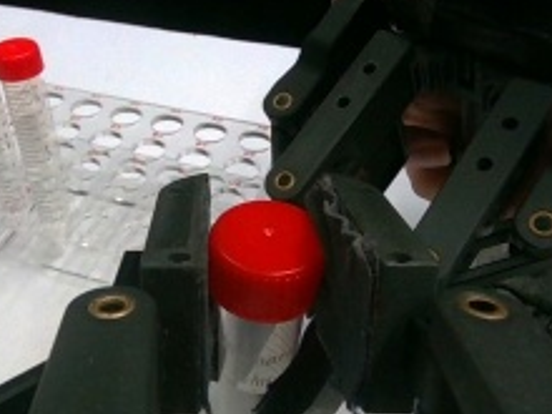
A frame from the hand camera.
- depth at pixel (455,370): 0.065 m.
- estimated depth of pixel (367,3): 0.142 m.
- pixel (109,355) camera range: 0.060 m.
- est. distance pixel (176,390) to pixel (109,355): 0.022 m.
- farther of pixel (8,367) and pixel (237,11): Pixel (237,11).
